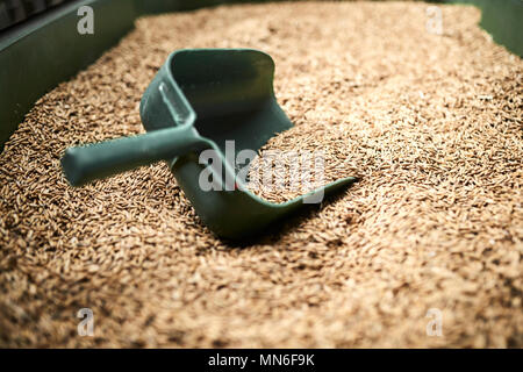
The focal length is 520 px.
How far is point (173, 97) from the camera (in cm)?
48.6
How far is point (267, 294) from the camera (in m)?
0.46
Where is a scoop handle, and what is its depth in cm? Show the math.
Position in the image: (127, 154)
Edge pixels: (63, 169), (199, 136)
Size in the image = √((199 − 63)² + (169 − 136)²) = 140 px
True size ≈ 11.5 cm
Distance = focal length × true size / size in the image = 520 × 11.5 / 140 = 42.7 cm
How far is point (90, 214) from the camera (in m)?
0.53
